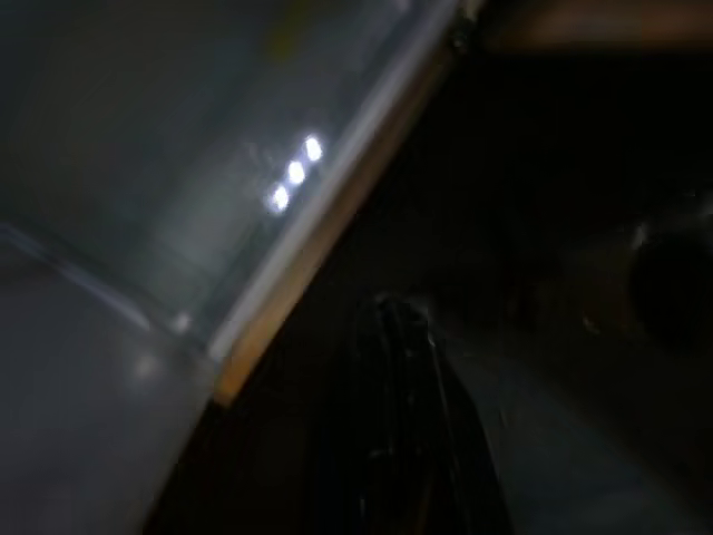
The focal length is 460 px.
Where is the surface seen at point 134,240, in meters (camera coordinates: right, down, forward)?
(-0.148, -0.017, 0.292)

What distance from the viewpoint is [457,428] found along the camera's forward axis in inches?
2.81

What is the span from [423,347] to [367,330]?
0.012 metres

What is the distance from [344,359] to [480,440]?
0.027 m

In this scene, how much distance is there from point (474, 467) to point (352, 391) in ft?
0.075

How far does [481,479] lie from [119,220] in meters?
0.289

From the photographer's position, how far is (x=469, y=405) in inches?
3.04

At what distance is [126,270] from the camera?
0.292 m

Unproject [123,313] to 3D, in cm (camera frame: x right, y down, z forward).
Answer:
(-15.1, 3.0, 28.5)

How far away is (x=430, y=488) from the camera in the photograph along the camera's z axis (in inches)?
2.65

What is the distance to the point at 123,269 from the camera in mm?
292

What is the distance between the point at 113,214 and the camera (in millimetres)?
288

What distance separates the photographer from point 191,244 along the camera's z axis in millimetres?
301

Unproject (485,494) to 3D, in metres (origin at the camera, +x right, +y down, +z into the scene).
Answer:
(0.018, 0.033, 0.066)

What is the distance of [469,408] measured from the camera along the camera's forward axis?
76 millimetres

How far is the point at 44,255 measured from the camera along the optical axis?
27.9 centimetres
